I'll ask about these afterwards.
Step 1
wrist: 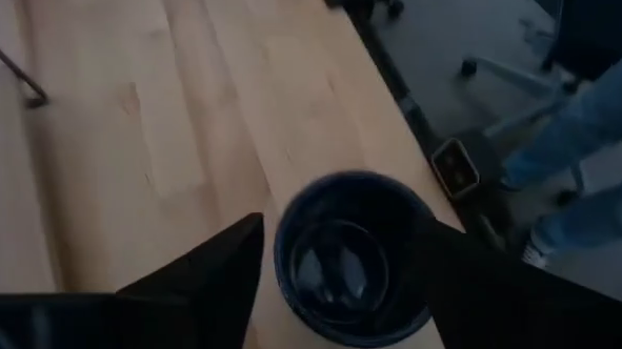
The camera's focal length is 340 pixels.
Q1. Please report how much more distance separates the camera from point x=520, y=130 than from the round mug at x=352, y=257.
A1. Approx. 98.7 cm

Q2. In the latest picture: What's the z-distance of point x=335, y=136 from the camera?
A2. Approx. 33.0 cm

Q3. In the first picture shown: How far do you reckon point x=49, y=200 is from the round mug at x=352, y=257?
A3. Approx. 25.6 cm

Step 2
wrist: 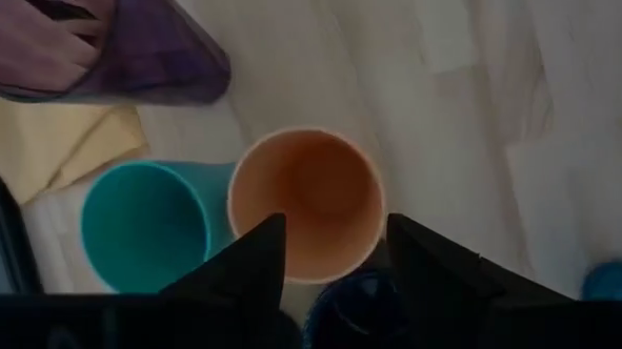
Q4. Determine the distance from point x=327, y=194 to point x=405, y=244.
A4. Approx. 19.2 cm

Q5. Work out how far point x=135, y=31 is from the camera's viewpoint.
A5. Approx. 15.4 cm

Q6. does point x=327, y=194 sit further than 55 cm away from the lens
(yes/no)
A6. No

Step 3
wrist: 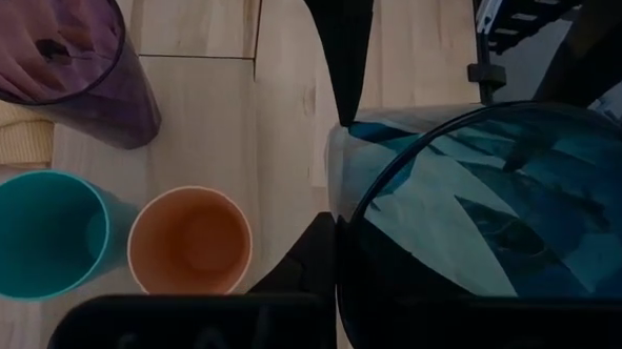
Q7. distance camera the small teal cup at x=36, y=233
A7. Approx. 24.2 cm

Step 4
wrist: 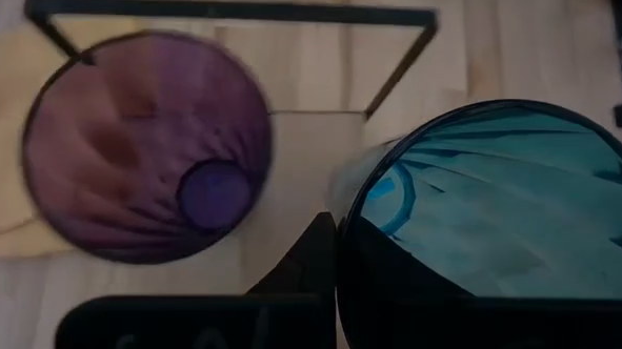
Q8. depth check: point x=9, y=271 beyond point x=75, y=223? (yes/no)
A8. Yes

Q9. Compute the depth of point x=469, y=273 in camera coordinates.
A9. Approx. 14.1 cm

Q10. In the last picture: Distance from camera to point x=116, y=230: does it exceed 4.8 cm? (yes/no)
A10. Yes

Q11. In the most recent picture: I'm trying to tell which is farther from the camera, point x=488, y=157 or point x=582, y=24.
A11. Point x=582, y=24

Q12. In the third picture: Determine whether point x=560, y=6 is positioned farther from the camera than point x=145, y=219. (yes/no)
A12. Yes

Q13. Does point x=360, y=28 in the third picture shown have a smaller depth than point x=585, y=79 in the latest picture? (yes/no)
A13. Yes

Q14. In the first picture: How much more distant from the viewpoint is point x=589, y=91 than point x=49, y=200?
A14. Approx. 51.4 cm

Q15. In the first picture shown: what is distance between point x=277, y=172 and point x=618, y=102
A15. Approx. 81.9 cm

